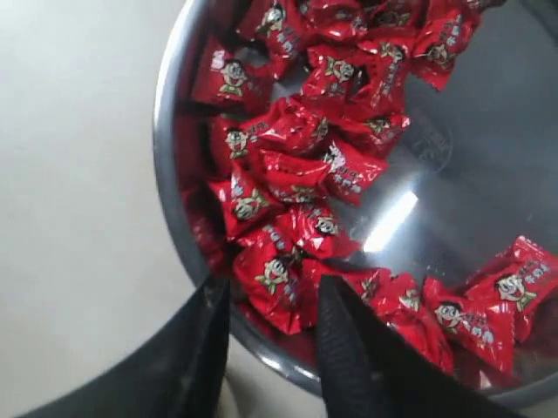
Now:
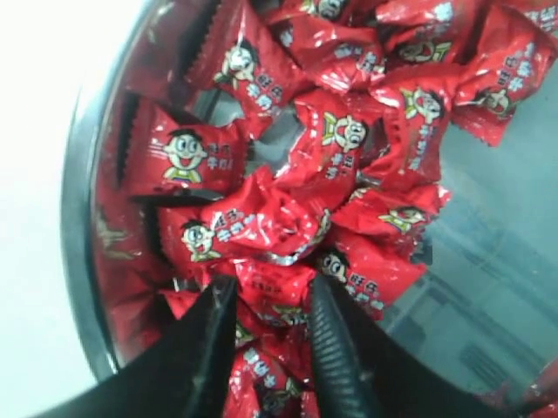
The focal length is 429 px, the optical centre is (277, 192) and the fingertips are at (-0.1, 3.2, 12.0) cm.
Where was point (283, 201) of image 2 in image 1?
[296, 108]
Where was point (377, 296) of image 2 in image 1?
[357, 182]
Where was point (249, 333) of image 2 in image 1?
[267, 199]
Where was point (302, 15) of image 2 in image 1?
out of view
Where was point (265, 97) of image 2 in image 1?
[288, 43]
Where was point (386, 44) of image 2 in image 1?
[369, 15]
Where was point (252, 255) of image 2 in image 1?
[273, 148]
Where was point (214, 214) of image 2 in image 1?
[249, 124]
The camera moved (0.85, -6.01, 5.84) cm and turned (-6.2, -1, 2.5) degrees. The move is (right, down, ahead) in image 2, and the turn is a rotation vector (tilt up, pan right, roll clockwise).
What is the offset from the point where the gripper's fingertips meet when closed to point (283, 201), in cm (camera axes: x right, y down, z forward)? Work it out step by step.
Same point in image 1: (296, 108)
Lens distortion: small
With the camera's turn undone = (296, 108) rotated by (6.2, 1, -2.5) degrees = (299, 58)
Shift in y = 58 - 201 = -143 px
Pixels from centre = 58 - 192 = -134 px
Depth = (focal length * move down - pixels from centre * move ahead) / shift = (429 * (-6.01) - (-134) * 5.84) / (-143) = (-2578.29 - (-782.56)) / (-143) = -1795.73 / (-143) = 12.6 cm
Right of the camera = (x - centre x) * depth / focal length = (283 - 277) * 12.6 / 429 = 0.2 cm
Down from the camera = (y - centre y) * depth / focal length = (201 - 192) * 12.6 / 429 = 0.3 cm
Offset = (right, down, depth) - fingertips = (0.2, 0.3, 12.6) - (-0.1, 3.2, 12.0) = (0.3, -2.9, 0.6) cm
Between the fingers? no
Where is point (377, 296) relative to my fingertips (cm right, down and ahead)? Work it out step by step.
Same point in image 1: (357, 182)
Lens distortion: small
With the camera's turn undone = (357, 182) rotated by (6.2, 1, -2.5) degrees = (364, 131)
Shift in y = 131 - 296 = -165 px
Pixels from centre = 131 - 192 = -61 px
Depth = (focal length * move down - pixels from centre * move ahead) / shift = (429 * (-6.01) - (-61) * 5.84) / (-165) = (-2578.29 - (-356.24)) / (-165) = -2222.05 / (-165) = 13.5 cm
Right of the camera = (x - centre x) * depth / focal length = (377 - 277) * 13.5 / 429 = 3.1 cm
Down from the camera = (y - centre y) * depth / focal length = (296 - 192) * 13.5 / 429 = 3.3 cm
Offset = (right, down, depth) - fingertips = (3.1, 3.3, 13.5) - (-0.1, 3.2, 12.0) = (3.2, 0.1, 1.5) cm
Between the fingers? maybe
